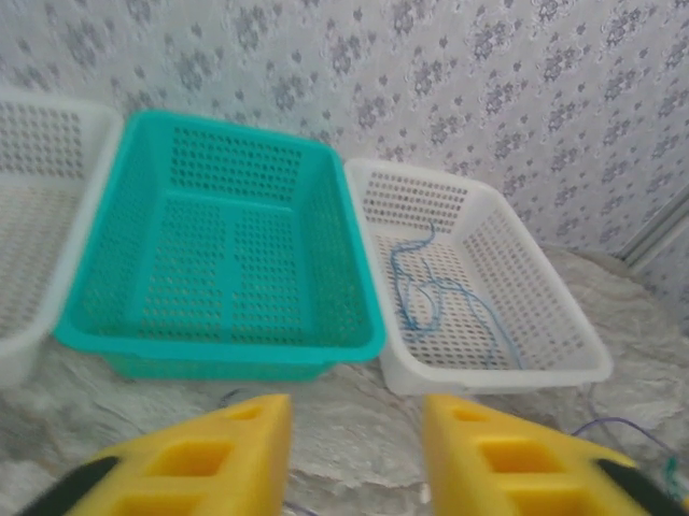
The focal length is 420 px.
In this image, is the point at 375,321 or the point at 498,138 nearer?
the point at 375,321

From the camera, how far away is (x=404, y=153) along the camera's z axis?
637 mm

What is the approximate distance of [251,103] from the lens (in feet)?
1.787

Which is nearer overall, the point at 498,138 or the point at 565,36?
the point at 565,36

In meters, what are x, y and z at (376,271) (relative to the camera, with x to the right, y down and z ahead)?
(0.027, 0.013, 0.436)

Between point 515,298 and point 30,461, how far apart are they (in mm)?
542

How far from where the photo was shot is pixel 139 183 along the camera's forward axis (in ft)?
1.594

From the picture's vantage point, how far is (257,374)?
0.402m

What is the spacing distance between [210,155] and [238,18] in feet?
0.558

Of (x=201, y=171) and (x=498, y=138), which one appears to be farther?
(x=498, y=138)

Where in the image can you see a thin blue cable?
[431,296]

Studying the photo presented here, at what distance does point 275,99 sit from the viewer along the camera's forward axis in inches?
21.51

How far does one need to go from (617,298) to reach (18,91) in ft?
3.058

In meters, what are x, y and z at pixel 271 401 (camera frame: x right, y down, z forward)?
(-0.016, 0.029, 0.085)

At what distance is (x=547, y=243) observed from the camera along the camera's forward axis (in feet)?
2.746

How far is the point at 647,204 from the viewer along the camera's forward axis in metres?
0.809

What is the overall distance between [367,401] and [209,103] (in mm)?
411

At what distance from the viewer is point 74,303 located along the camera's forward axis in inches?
12.16
